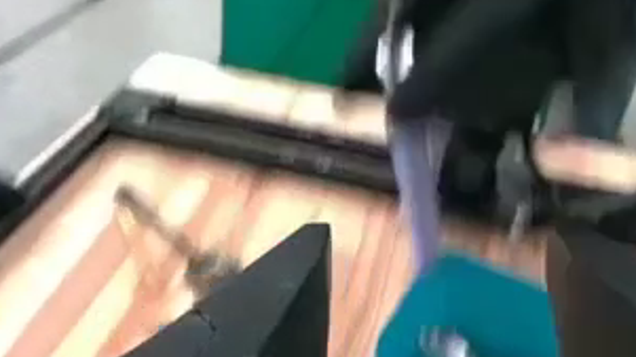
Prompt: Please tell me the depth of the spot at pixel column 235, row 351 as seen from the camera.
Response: 6.8 centimeters

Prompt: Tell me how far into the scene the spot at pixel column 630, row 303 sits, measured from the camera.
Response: 7.5 centimeters

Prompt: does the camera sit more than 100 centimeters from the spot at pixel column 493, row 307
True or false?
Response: false

